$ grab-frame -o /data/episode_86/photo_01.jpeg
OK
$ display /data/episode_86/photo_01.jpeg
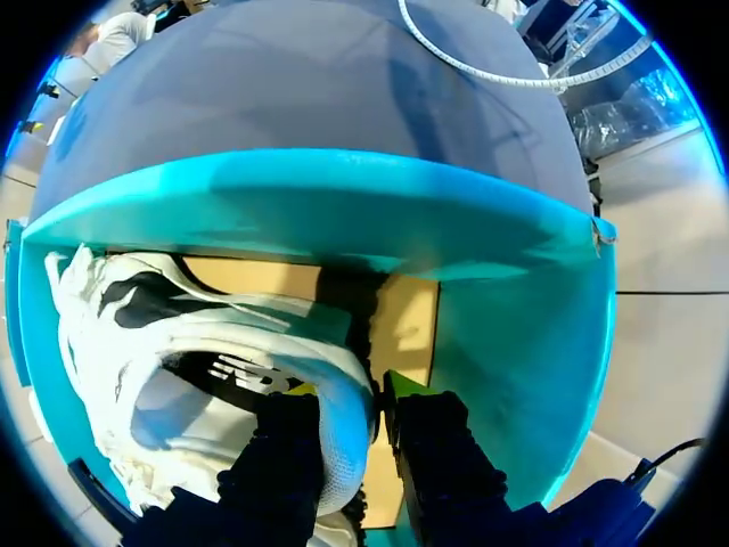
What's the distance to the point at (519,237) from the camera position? The camera is 5.1 cm from the point at (519,237).
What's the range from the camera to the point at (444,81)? Around 19.0 cm.
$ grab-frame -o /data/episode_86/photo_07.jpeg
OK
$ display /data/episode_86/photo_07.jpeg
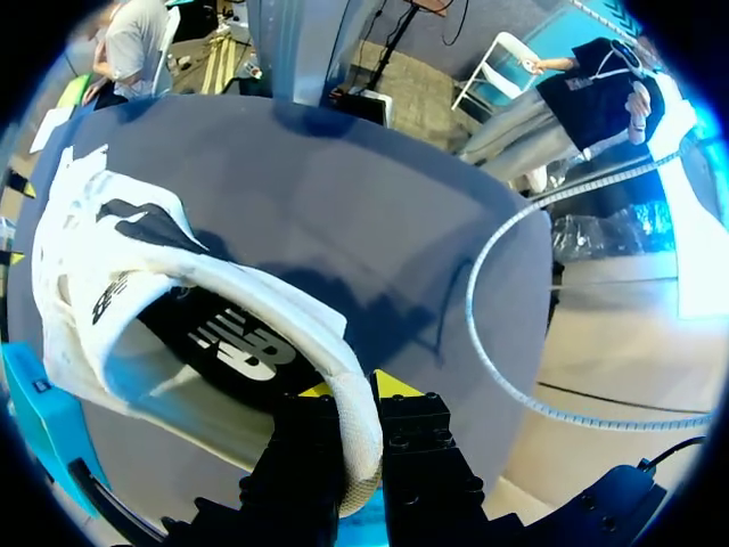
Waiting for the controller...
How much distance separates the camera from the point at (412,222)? The depth is 36.6 cm.
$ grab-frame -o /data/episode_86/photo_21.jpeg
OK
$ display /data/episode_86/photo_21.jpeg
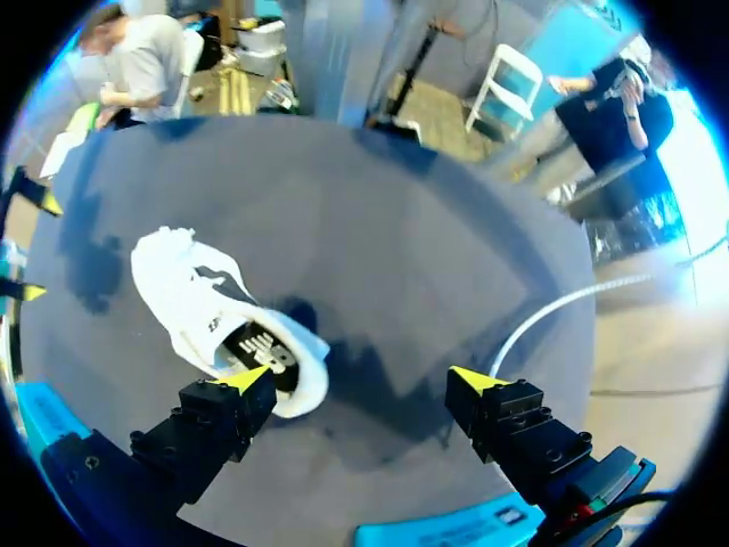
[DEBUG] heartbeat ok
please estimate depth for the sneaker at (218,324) Maybe 16.6 cm.
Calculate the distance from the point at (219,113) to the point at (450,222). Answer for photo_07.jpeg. The distance is about 45.4 cm.
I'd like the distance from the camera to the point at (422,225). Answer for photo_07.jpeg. I'd say 37.0 cm.
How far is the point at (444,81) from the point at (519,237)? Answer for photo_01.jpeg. Straight line: 25.8 cm.
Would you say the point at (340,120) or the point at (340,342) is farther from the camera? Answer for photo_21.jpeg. Probably the point at (340,120).
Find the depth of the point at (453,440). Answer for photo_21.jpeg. Roughly 28.2 cm from the viewpoint.
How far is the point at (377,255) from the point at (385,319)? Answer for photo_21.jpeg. Close to 8.4 cm.
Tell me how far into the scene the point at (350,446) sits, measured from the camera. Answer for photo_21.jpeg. Depth: 25.6 cm.
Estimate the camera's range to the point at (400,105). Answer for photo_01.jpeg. Somewhere near 18.5 cm.
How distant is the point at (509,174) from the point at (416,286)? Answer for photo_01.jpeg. Around 15.1 cm, point to point.
